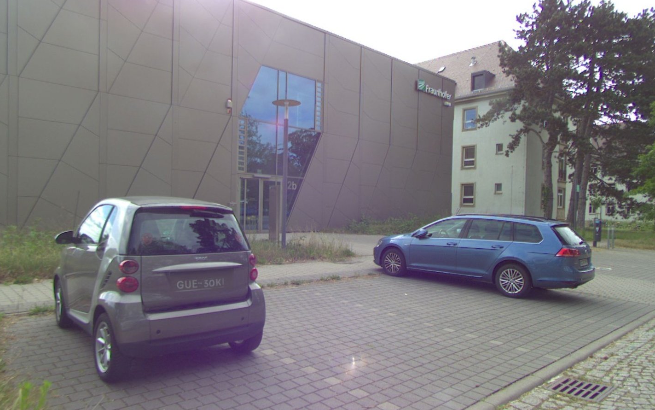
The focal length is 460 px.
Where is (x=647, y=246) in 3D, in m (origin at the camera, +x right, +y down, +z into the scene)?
(15.63, 1.96, 23.65)

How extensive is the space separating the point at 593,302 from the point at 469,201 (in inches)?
1740

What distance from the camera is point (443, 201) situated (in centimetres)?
3112

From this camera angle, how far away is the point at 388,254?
10621 millimetres

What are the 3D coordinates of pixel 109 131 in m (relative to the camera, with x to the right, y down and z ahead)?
(-7.76, -2.50, 15.77)

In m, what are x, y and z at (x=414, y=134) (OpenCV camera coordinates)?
(5.34, -4.17, 28.88)

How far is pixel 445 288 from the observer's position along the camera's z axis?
919 cm

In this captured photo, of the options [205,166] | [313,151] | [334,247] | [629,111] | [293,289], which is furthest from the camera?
[629,111]

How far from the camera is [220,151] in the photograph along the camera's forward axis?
1894cm

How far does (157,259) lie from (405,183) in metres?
25.3

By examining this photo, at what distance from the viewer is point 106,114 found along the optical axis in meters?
15.7

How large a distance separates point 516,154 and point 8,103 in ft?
125

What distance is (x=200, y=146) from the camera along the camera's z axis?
18.4 metres

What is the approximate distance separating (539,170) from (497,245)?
120 ft

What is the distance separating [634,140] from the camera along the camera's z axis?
3803 cm

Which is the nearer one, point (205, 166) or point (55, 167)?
point (55, 167)

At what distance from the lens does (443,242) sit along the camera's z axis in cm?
972

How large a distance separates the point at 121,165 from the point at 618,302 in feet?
49.4

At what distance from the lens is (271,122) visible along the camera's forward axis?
20920mm

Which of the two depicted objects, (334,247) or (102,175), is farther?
(102,175)

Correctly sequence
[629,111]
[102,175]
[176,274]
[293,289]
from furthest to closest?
1. [629,111]
2. [102,175]
3. [293,289]
4. [176,274]

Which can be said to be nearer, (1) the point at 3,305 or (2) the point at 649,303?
(1) the point at 3,305

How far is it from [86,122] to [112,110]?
39.9 inches
